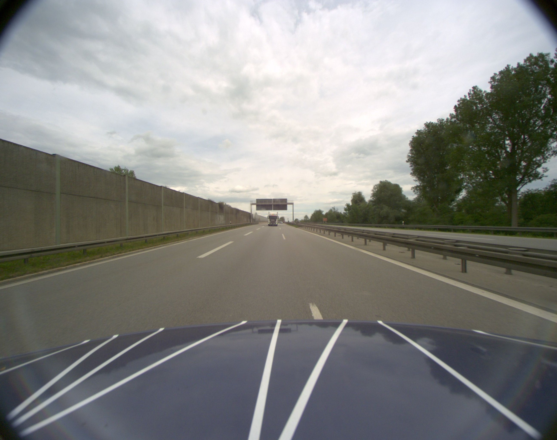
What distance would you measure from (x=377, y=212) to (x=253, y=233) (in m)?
57.3

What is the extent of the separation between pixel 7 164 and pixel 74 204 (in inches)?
105

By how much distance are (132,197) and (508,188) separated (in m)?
54.7

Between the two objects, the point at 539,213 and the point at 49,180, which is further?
the point at 539,213

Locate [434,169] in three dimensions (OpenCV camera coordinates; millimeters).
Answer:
(46466, -15666, 58544)

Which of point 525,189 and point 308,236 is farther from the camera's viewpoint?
point 525,189

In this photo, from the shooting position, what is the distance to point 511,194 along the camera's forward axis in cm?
3570

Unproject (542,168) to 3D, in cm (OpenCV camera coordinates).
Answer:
(4407, -897, 3273)

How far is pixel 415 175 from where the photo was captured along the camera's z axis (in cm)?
6698

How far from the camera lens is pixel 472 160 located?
3510 cm

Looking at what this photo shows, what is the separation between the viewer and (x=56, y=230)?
874 cm

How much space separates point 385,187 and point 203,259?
69.1 metres

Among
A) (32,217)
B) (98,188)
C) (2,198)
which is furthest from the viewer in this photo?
(98,188)

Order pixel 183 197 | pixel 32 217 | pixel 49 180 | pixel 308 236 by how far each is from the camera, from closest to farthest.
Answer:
pixel 32 217 → pixel 49 180 → pixel 308 236 → pixel 183 197

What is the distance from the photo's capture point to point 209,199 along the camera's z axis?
2877 cm

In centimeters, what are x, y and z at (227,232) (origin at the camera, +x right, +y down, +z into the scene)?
(-662, 136, 2471)

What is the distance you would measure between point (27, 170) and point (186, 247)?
23.6ft

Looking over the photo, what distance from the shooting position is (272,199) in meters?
71.8

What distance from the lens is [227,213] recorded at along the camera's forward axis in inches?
1500

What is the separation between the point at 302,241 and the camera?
14.5m

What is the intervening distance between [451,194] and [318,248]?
66672 millimetres

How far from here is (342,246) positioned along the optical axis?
38.4ft
